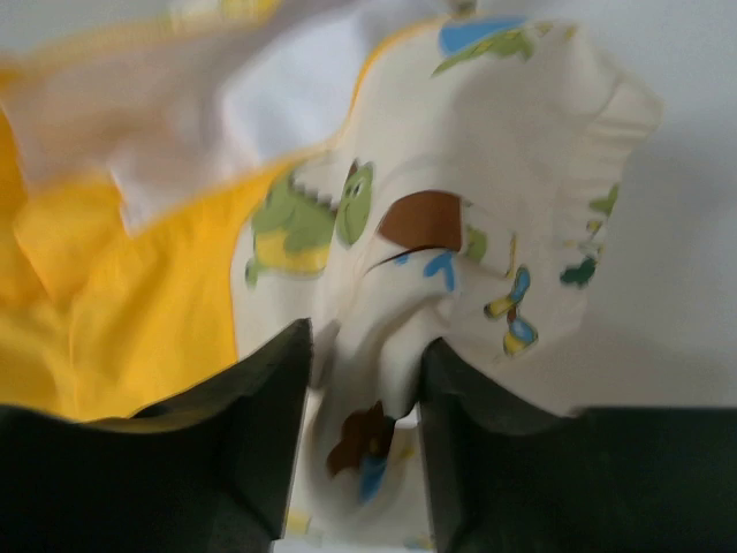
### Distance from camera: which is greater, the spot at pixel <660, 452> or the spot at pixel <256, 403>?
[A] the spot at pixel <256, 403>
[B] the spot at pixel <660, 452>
[A] the spot at pixel <256, 403>

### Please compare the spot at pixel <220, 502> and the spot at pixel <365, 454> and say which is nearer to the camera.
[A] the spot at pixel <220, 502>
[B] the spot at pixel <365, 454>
[A] the spot at pixel <220, 502>

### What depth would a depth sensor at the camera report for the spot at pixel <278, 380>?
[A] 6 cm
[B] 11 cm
[B] 11 cm

